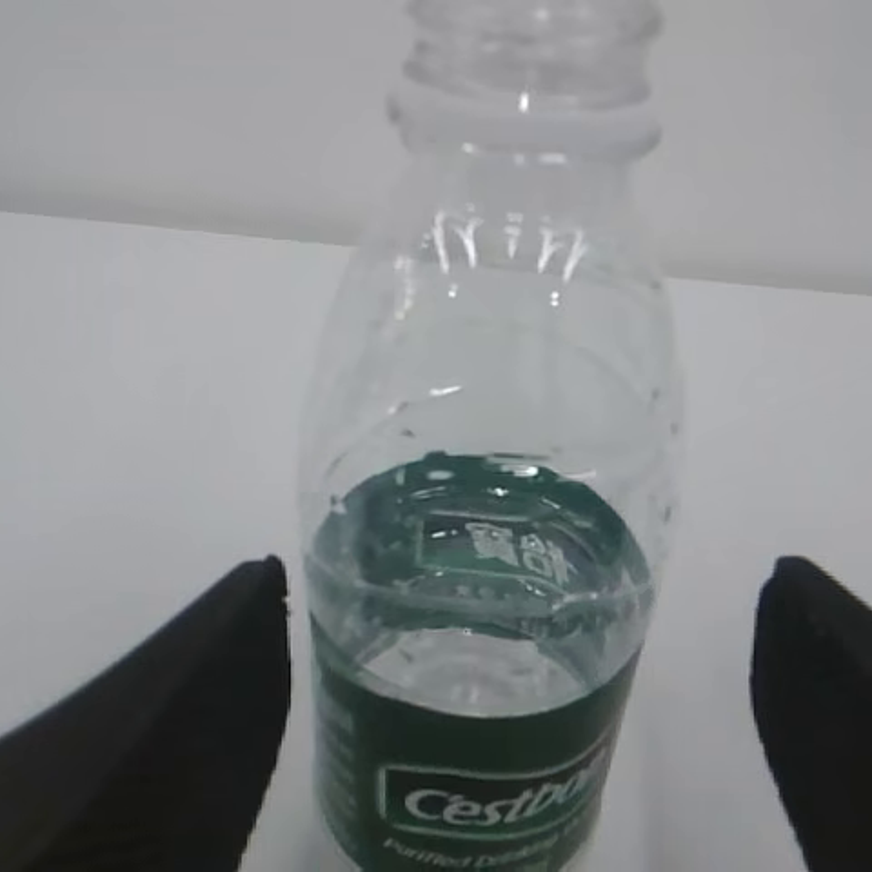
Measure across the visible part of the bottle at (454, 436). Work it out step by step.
Physical size ≈ 13.1 cm
Edge pixels: (304, 436), (678, 436)
Apparent size = 678 − 304 = 374 px
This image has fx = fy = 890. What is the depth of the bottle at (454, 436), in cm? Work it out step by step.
Distance = focal length × physical size / apparent size = 890 × 13.1 / 374 = 31.2 cm
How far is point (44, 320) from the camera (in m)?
0.347
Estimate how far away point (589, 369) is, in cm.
35.1
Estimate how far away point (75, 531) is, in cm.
25.9
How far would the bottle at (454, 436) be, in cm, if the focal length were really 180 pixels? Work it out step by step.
Distance = focal length × physical size / apparent size = 180 × 13.1 / 374 = 6.3 cm
